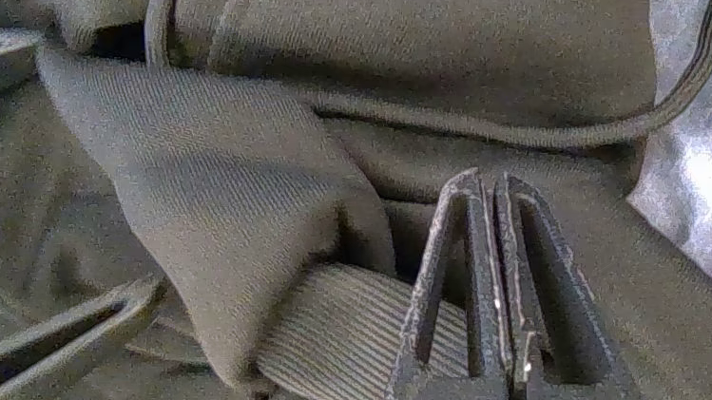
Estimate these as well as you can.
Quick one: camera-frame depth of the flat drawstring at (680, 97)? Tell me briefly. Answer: The flat drawstring at (680, 97) sits about 15.0cm away.
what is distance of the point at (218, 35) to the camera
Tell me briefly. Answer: 15.7cm.
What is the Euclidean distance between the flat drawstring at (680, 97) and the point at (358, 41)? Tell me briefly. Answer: My estimate is 8.4cm.
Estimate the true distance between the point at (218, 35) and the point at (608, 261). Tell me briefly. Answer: Somewhere around 11.0cm.
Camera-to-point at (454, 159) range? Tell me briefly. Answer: Close to 15.5cm.
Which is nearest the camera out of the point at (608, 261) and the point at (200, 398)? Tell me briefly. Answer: I'd say the point at (608, 261).
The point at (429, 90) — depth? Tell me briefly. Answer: 15.2cm.
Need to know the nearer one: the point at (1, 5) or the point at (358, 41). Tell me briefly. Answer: Going with the point at (358, 41).
